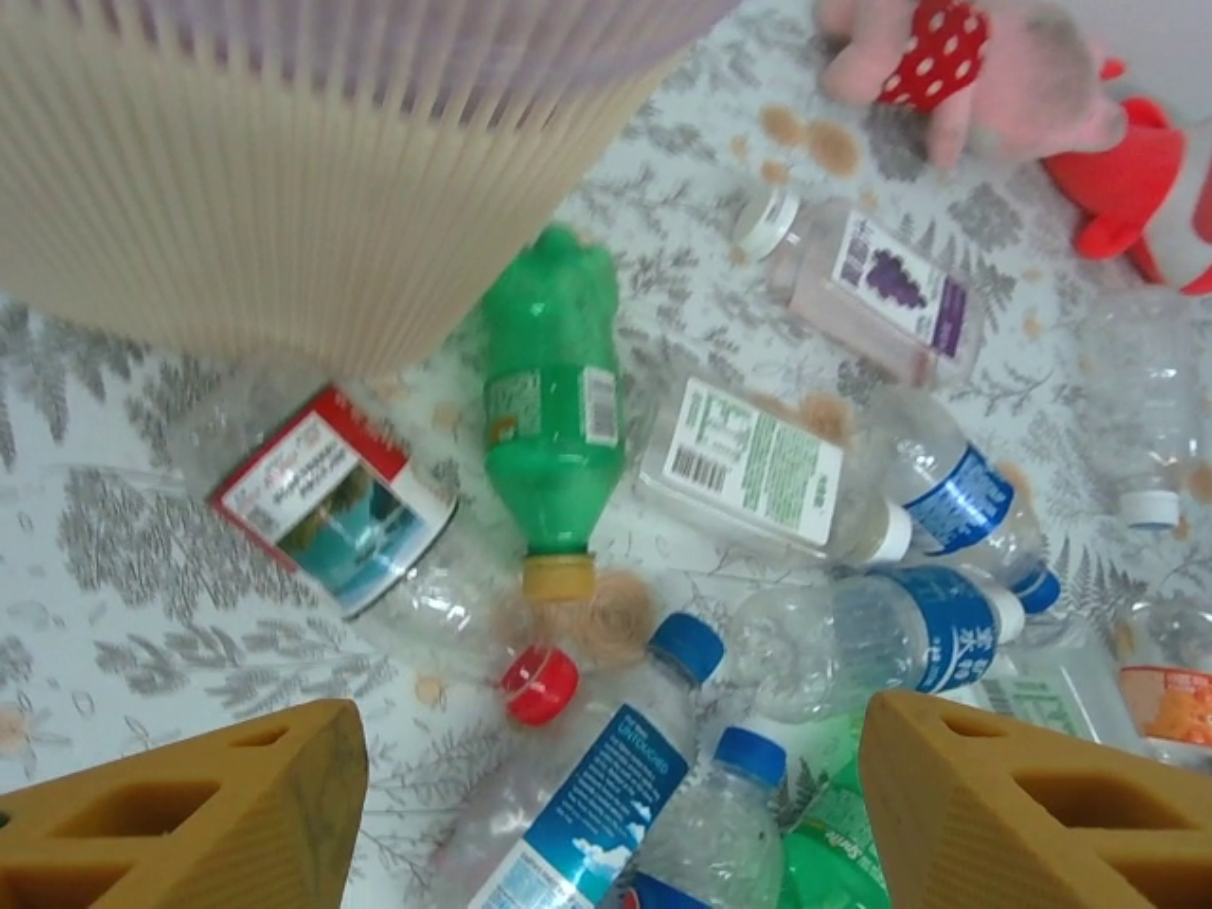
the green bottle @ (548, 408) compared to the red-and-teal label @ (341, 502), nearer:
The red-and-teal label
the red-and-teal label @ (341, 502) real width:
6.5 cm
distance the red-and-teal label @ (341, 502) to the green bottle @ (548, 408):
8.9 cm
